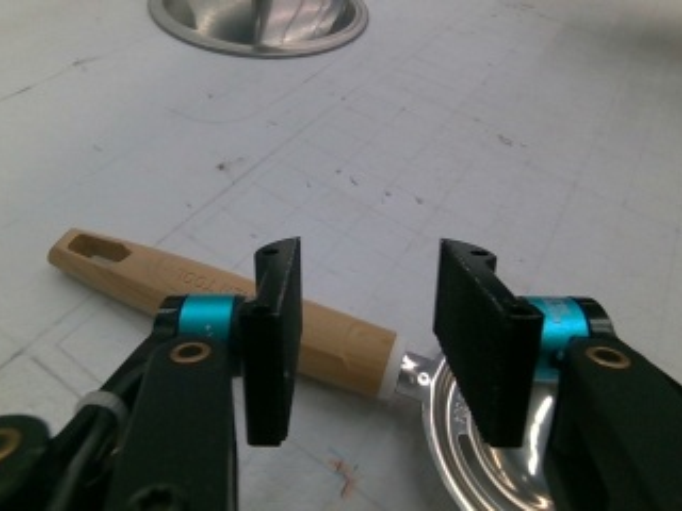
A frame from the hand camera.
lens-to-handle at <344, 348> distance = 13.4 centimetres
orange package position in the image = not in the image
